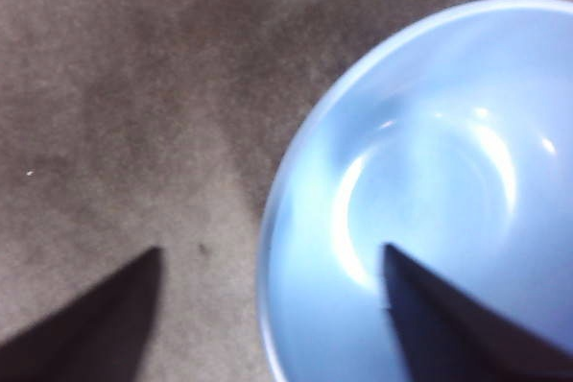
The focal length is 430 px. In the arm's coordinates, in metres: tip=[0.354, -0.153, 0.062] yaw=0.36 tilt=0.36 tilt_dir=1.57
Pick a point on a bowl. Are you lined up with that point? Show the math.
Bowl: pixel (439, 189)
Spot straight below the gripper: (276, 257)
Gap right in the picture: about 0.062 m
Gap up in the picture: about 0.015 m
Picture right, in the arm's axes = (cos(yaw), sin(yaw)) = (cos(0.36), sin(0.36)) = (0.936, 0.352)
Picture up, in the arm's axes = (-sin(yaw), cos(yaw)) = (-0.352, 0.936)
Move = gap right * picture right + gap up * picture up = 0.062 * (0.936, 0.352) + 0.015 * (-0.352, 0.936) = (0.053, 0.036) m
Goal = tip + move = (0.354, -0.153) + (0.053, 0.036) = (0.407, -0.117) m
Distance to move = sqrt(0.053^2 + 0.036^2) = 0.064 m
Lined up (within 0.02 m)? 0.064 >= 0.02, so no
